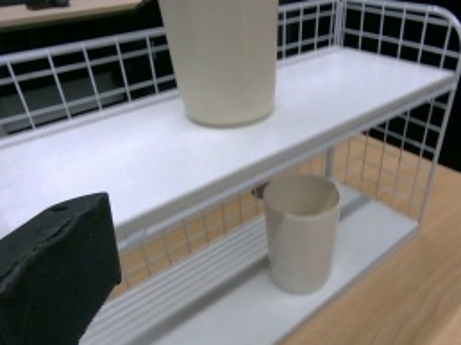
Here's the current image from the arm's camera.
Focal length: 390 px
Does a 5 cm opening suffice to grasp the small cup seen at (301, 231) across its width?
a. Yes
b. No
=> b.
